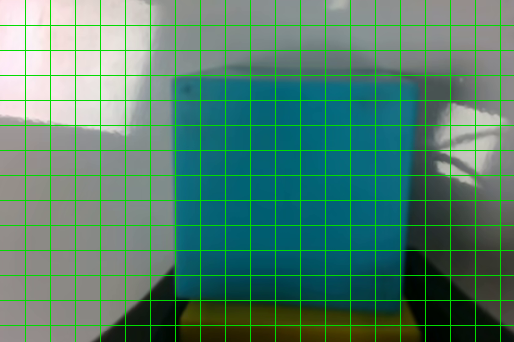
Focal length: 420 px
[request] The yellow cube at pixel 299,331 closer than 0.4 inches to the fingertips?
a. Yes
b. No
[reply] b. No
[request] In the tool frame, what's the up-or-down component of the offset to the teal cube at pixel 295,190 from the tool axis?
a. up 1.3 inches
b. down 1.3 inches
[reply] a. up 1.3 inches
